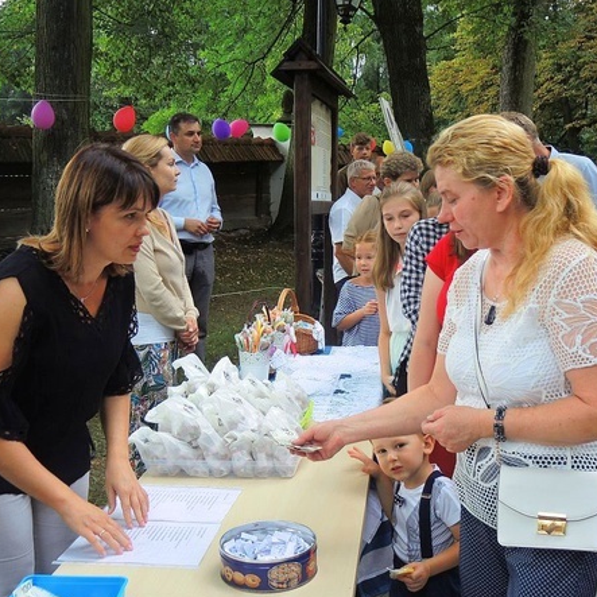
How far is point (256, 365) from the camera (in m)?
3.359
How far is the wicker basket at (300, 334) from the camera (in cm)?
409.4
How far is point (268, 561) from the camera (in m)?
1.712
